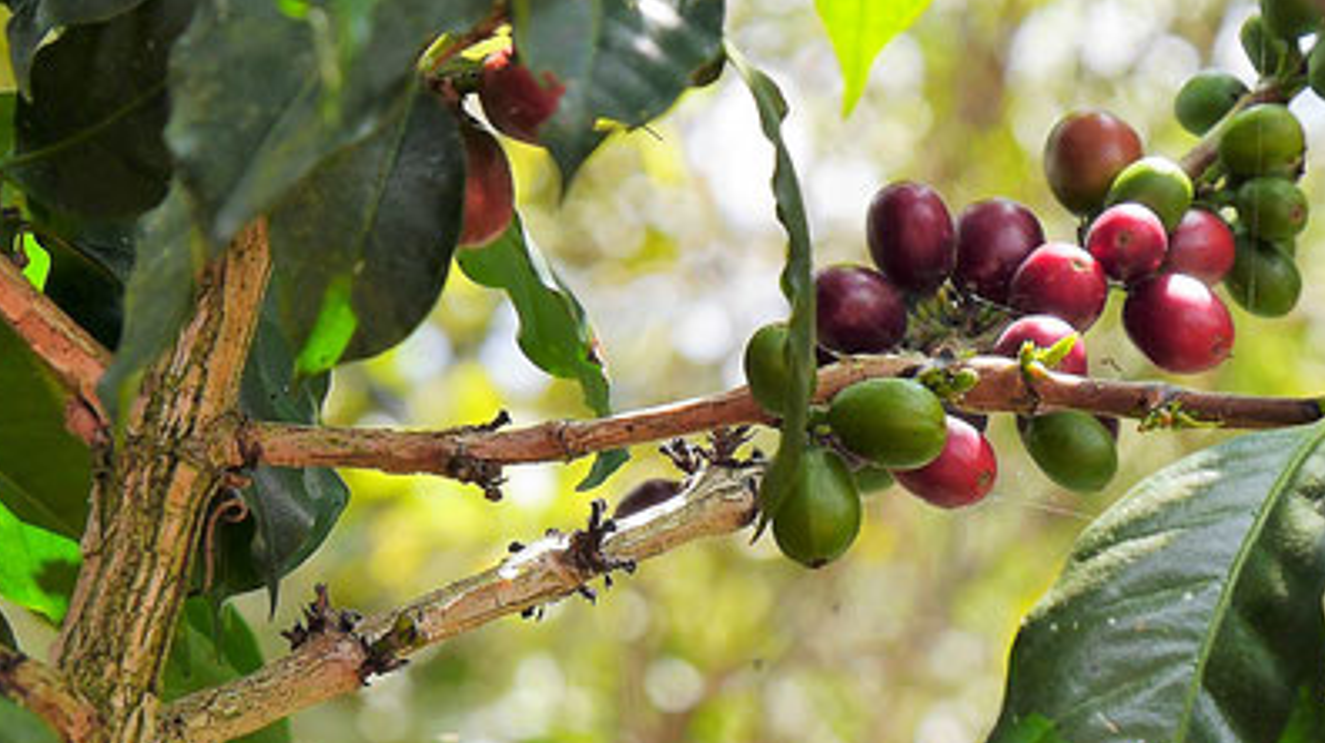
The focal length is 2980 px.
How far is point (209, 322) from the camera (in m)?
0.384
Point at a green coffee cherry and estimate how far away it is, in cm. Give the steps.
Position in the image: (818, 510)
Opposite edges: (808, 563), (831, 453)
Apparent span = sqrt((831 - 808)^2 + (563 - 453)^2) = 112 px
True span ≈ 1.5 cm
Distance = focal length * true span / apparent span = 2980 * 1.5 / 112 = 39.9 cm
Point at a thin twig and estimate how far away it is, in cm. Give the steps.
Position in the image: (453, 614)
Opposite edges: (158, 741), (754, 486)
Apparent span = sqrt((754 - 158)^2 + (741 - 486)^2) = 648 px
True span ≈ 8.9 cm
Distance = focal length * true span / apparent span = 2980 * 8.9 / 648 = 40.9 cm
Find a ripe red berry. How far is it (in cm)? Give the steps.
Position in the image: (483, 189)
Opposite edges: (476, 125), (486, 242)
Apparent span = sqrt((486 - 476)^2 + (242 - 125)^2) = 117 px
True span ≈ 1.6 cm
Distance = focal length * true span / apparent span = 2980 * 1.6 / 117 = 40.8 cm
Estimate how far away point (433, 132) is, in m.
0.375
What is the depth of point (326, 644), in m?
0.407
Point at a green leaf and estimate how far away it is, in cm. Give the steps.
Position in the image: (787, 286)
Opposite edges: (764, 523), (771, 78)
Apparent span = sqrt((771 - 764)^2 + (523 - 78)^2) = 445 px
True span ≈ 5.5 cm
Distance = focal length * true span / apparent span = 2980 * 5.5 / 445 = 36.8 cm
